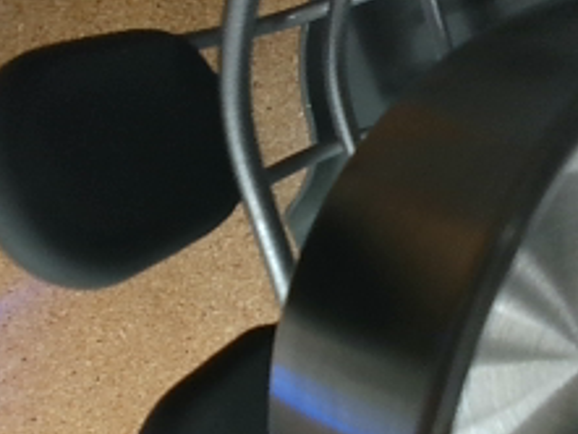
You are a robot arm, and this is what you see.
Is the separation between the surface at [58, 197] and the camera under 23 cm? Yes
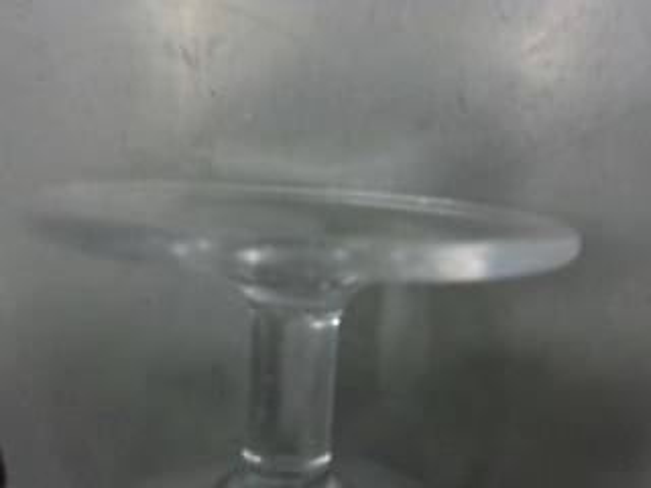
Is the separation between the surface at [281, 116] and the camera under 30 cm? Yes
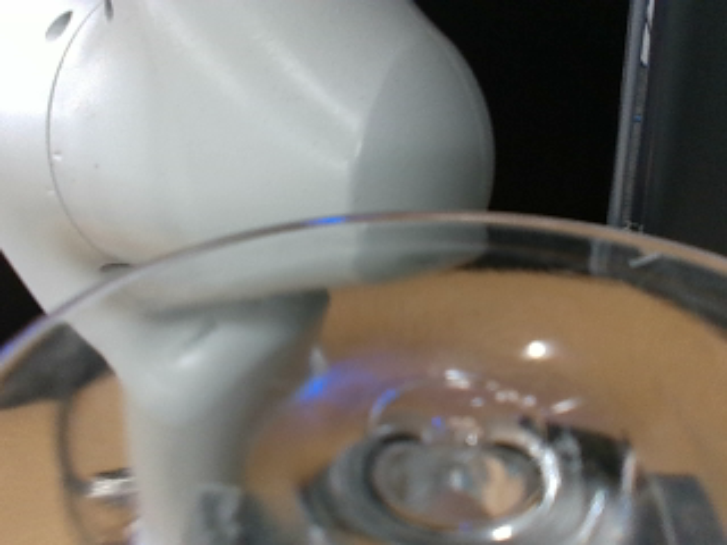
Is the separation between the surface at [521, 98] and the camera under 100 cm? Yes
